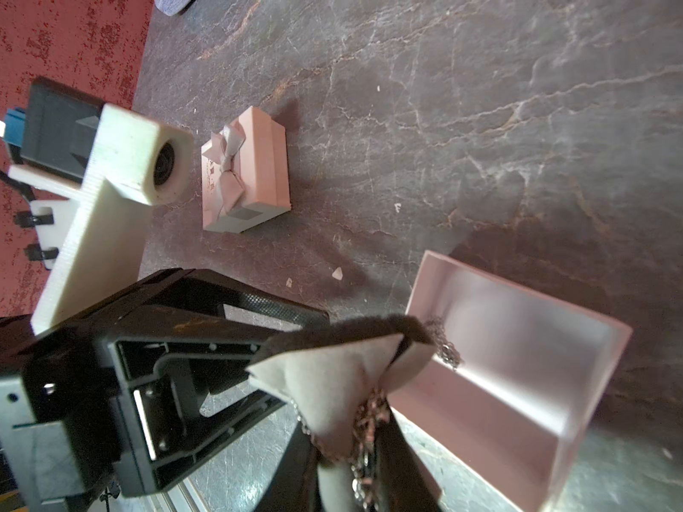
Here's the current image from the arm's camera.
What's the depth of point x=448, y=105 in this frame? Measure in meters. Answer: About 0.164 m.
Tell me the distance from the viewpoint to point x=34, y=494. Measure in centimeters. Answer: It's about 9.5 cm away.
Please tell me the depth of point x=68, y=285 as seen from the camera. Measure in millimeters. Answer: Approximately 112 mm.
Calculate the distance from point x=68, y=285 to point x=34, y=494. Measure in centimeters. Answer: It's about 6.4 cm.
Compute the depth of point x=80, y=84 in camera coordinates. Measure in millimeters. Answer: Its depth is about 489 mm.
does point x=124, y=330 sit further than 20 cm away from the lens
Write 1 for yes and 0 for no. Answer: 0
